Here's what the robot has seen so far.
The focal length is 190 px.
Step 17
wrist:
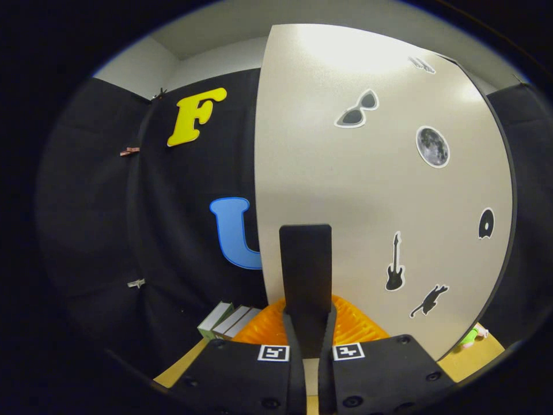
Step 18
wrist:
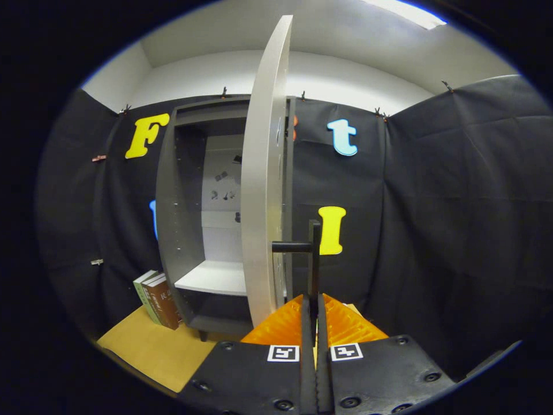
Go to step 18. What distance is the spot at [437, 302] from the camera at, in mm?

600

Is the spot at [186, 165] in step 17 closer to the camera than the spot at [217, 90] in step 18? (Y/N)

Y.

